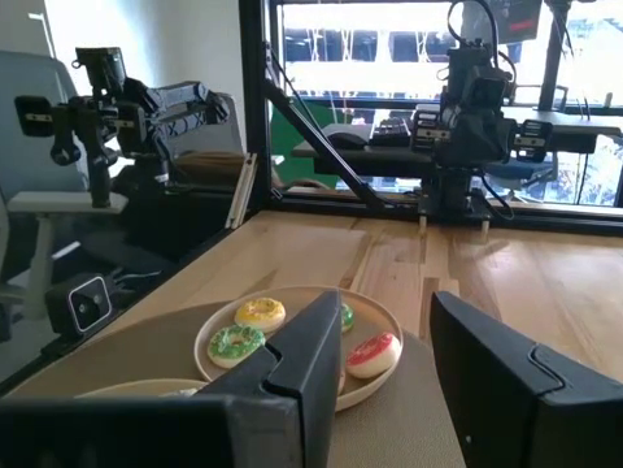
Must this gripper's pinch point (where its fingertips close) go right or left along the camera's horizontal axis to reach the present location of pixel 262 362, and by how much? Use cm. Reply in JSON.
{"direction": "left", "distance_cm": 2.9}

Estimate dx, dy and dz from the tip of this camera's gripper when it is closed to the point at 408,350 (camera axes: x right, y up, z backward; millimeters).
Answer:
(69, -88, -275)

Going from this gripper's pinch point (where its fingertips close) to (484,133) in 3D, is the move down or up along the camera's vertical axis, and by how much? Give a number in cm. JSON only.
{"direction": "up", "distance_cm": 15.4}

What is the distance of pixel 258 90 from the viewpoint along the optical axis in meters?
0.753

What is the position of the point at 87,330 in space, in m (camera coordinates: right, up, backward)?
(-0.215, -0.094, -0.427)

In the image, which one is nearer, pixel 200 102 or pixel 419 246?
pixel 419 246

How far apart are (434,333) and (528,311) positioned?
410 millimetres

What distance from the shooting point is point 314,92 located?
11.115ft

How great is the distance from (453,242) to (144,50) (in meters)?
2.912

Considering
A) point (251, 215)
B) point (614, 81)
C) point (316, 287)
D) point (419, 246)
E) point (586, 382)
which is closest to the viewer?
point (586, 382)

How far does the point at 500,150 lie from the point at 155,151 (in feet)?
2.168

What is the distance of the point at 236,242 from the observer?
0.671 meters

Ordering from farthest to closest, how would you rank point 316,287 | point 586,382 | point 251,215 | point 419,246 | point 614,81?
point 614,81
point 251,215
point 419,246
point 316,287
point 586,382

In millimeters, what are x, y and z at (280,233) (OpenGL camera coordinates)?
(-48, 1, -703)

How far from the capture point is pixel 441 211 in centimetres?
72.1

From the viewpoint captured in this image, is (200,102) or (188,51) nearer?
(200,102)

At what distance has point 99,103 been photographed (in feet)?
2.646

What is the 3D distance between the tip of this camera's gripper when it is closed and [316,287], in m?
0.374

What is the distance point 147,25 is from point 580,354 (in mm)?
3226

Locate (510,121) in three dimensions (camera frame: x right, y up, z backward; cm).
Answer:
(26.9, 15.2, -54.5)

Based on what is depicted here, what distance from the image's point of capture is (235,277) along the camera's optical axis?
557 mm

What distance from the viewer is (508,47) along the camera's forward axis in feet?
3.427

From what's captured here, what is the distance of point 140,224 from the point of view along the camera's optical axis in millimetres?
966

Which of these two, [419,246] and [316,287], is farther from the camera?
[419,246]

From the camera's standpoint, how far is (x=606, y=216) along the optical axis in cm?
70.4

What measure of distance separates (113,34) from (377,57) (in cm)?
179.0

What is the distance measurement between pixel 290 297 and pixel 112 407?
1.454ft
